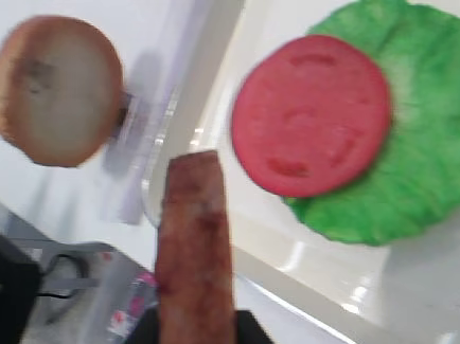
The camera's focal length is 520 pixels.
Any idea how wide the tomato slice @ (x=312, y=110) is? 8.1 cm
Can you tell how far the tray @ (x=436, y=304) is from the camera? 25.6 cm
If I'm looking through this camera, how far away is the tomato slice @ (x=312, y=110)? 26.5 cm
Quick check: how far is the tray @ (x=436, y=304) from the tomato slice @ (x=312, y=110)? 11.4 cm
